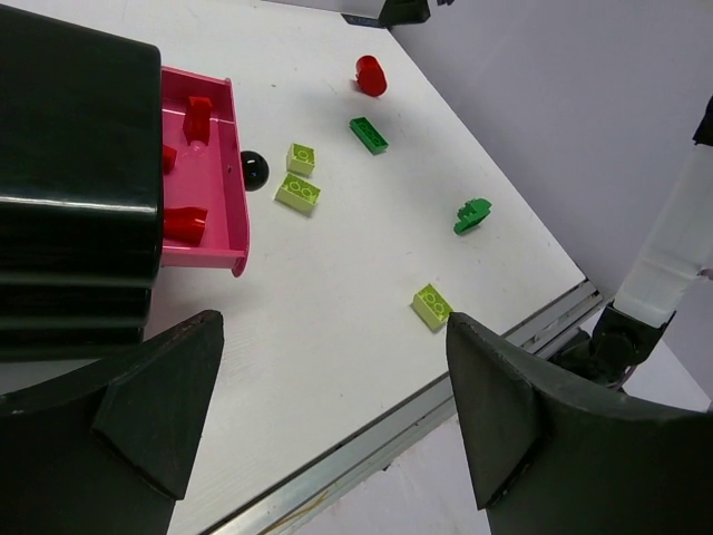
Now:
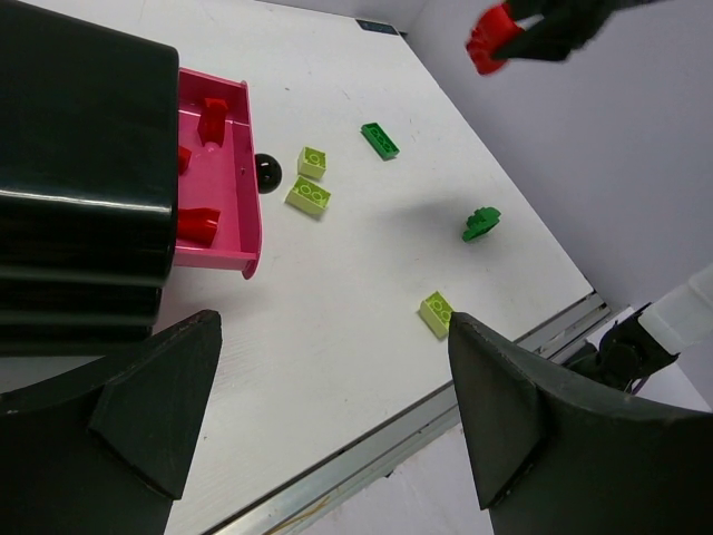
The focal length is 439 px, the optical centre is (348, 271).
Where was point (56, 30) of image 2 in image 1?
[33, 31]
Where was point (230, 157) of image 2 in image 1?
[216, 155]
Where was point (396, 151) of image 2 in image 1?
[385, 145]
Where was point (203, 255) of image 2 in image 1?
[191, 254]
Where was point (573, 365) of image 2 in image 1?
[567, 352]
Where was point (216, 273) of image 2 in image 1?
[206, 272]
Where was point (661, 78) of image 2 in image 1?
[646, 65]
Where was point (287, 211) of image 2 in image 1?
[277, 208]
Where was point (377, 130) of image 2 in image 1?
[365, 125]
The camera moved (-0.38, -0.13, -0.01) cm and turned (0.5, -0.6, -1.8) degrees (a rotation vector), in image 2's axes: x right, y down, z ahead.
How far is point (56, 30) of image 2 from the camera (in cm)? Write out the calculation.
In image 1: (33, 31)
Lens distortion: small
Without the rotation = (33, 31) rotated by (-0.5, 0.6, 1.8) degrees = (49, 28)
Shift in x = 49 - 56 = -7 px, too small to triangulate
Depth ≈ 27.4 cm
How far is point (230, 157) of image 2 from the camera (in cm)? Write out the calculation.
In image 1: (216, 155)
Lens distortion: small
Without the rotation = (216, 155) rotated by (-0.5, 0.6, 1.8) degrees = (225, 155)
Shift in x = 225 - 230 = -5 px, too small to triangulate
Depth ≈ 35.3 cm
